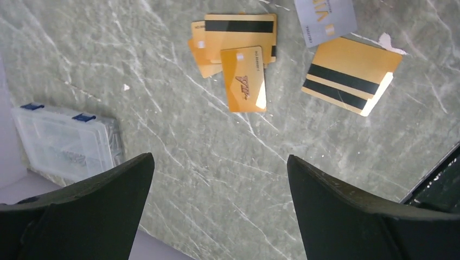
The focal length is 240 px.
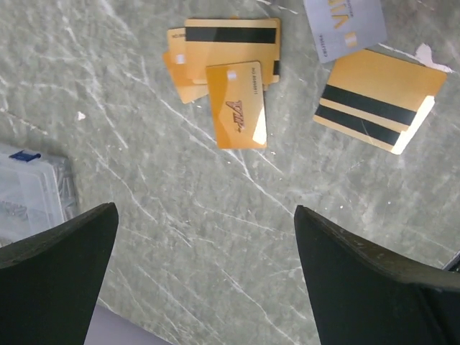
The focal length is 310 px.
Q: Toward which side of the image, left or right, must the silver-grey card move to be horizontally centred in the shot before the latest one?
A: left
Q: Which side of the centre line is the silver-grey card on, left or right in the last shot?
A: right
